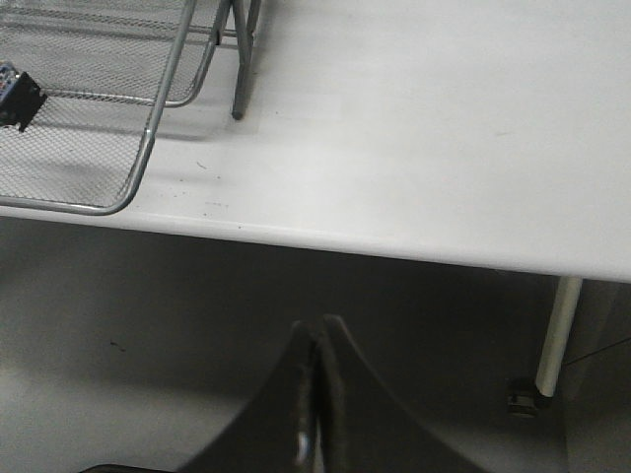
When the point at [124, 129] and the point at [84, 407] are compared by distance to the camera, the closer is the point at [124, 129].
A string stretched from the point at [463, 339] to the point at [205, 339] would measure 56.6 cm.
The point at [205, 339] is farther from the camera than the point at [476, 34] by 59.9 cm.
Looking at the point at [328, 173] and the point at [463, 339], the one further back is the point at [463, 339].
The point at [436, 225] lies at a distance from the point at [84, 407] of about 95.9 cm.
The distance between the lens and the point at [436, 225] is 40.5 cm.
